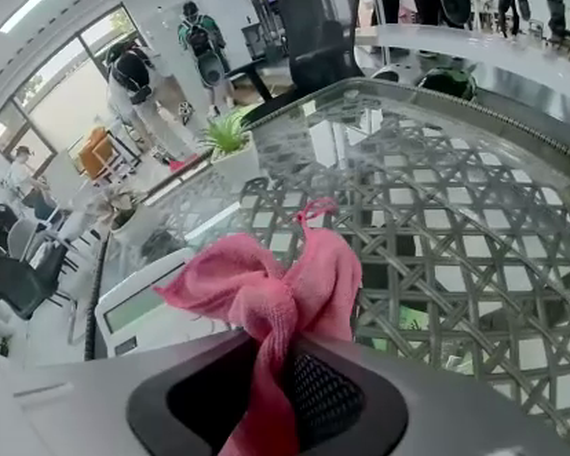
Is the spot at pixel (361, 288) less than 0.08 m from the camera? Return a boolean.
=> False
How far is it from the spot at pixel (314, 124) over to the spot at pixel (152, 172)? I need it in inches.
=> 106.7
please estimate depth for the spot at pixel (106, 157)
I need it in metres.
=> 1.876
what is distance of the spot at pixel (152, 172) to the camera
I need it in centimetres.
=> 231.7
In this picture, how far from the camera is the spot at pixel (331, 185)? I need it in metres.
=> 0.230
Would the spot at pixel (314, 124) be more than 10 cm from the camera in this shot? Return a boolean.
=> True
